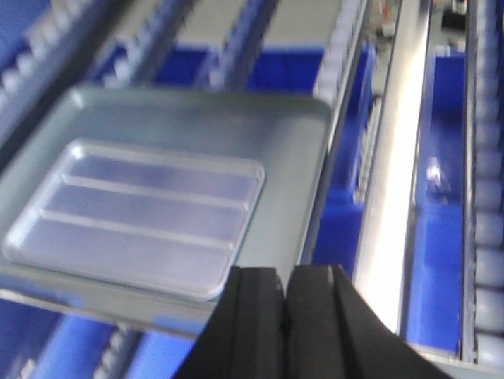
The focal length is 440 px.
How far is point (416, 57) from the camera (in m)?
0.494
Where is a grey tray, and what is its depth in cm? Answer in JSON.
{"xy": [275, 131], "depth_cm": 48.4}
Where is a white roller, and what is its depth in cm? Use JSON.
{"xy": [491, 308], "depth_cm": 34.9}
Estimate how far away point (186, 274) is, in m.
0.387
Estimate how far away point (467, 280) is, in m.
0.370
